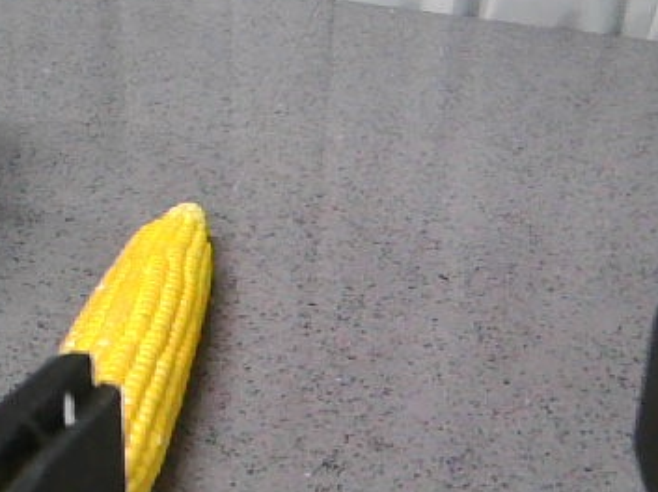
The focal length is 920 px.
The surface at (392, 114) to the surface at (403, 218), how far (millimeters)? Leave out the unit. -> 124
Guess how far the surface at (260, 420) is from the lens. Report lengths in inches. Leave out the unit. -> 15.4
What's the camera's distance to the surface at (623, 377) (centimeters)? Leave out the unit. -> 42.6
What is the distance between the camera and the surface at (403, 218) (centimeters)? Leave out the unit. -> 51.4
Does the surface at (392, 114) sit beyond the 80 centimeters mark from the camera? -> no
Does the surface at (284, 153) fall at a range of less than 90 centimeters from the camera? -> yes
